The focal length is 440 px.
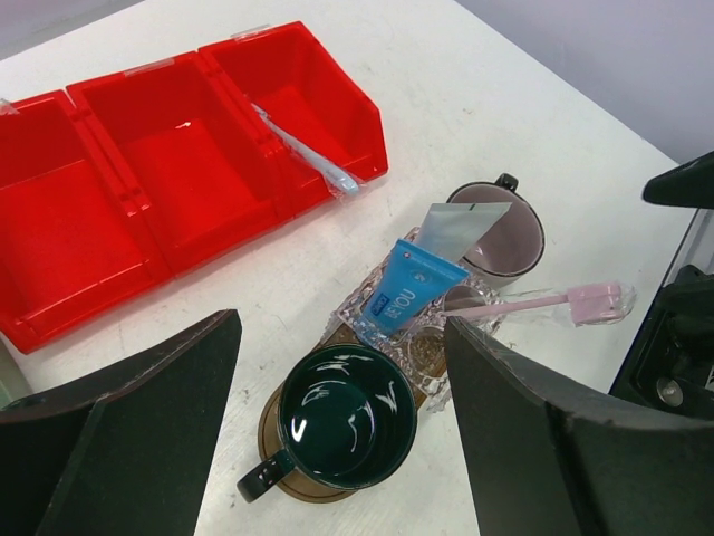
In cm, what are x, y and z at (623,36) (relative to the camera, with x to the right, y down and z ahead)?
(37.0, -32.6, 59.7)

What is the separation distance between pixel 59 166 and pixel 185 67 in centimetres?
15.2

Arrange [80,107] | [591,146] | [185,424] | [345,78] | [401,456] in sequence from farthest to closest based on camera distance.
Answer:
[591,146] → [345,78] → [80,107] → [401,456] → [185,424]

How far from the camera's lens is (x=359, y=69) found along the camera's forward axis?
0.56 meters

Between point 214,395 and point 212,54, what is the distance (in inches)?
15.53

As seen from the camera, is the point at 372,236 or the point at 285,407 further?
the point at 372,236

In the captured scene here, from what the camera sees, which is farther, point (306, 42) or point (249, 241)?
point (306, 42)

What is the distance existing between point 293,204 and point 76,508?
360 millimetres

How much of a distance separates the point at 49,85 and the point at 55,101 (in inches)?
5.33

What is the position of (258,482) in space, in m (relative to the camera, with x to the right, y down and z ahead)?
(-0.058, 0.125, 0.260)

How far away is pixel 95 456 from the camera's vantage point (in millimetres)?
69

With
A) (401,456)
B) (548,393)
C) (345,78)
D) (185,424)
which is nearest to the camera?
(548,393)

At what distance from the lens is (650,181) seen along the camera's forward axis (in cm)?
23.5

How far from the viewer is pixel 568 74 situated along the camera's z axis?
671 millimetres

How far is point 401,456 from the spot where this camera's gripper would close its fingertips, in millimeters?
153

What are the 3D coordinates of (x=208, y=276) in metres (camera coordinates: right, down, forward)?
(-0.135, 0.003, 0.405)

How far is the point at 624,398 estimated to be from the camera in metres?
0.44

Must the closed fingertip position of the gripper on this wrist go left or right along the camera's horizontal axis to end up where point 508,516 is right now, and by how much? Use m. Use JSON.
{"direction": "right", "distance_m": 0.035}

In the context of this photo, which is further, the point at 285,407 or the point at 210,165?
the point at 210,165

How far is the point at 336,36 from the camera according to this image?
58.0 centimetres

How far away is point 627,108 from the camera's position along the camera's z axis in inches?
25.64

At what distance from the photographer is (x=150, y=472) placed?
0.287 ft

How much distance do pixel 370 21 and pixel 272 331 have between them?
1.526ft

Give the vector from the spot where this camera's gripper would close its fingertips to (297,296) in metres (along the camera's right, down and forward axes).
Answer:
(-0.049, 0.005, 0.266)

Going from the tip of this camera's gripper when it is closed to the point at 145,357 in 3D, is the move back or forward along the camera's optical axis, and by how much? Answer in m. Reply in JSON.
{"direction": "back", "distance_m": 0.049}

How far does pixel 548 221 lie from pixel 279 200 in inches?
12.69

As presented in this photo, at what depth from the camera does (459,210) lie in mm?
248
